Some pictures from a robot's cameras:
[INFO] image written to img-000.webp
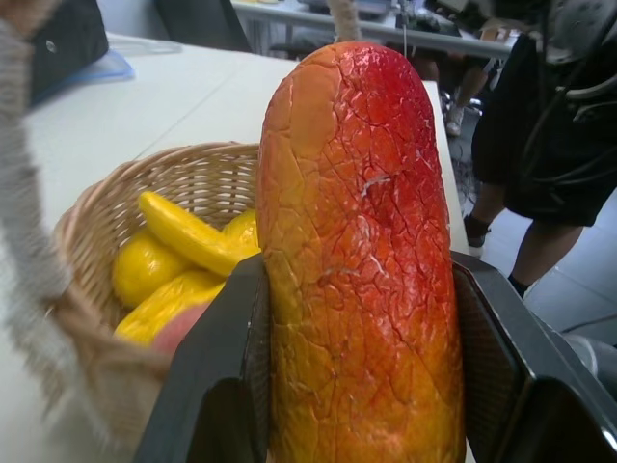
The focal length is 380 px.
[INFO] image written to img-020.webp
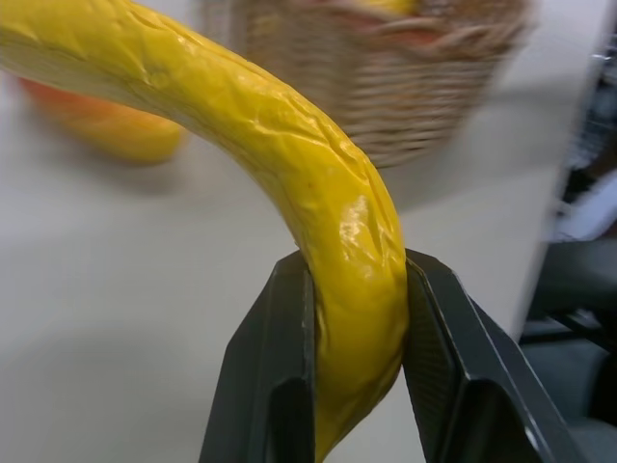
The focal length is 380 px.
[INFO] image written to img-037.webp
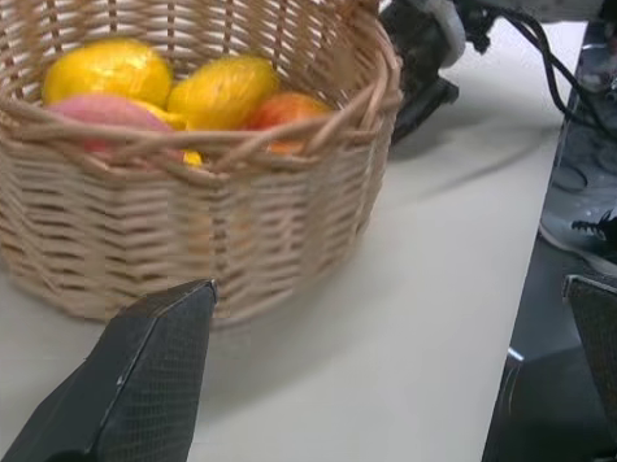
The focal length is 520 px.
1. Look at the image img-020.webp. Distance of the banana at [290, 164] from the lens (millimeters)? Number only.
79
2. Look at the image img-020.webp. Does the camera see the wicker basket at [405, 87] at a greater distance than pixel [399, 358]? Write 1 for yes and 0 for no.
1
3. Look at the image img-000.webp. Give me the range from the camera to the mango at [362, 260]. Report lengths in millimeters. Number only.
69
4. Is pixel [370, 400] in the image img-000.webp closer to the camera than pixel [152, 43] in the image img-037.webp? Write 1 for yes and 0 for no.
1
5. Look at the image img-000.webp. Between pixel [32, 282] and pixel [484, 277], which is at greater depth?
pixel [32, 282]
